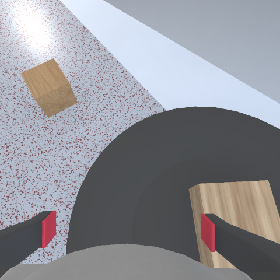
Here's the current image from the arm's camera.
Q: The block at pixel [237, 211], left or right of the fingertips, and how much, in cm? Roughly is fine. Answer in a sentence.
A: Measured left/right from the fingertips, the block at pixel [237, 211] sits 8 cm right.
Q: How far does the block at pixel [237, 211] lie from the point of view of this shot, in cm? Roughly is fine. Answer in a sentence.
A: From the lens, the block at pixel [237, 211] is about 15 cm away.
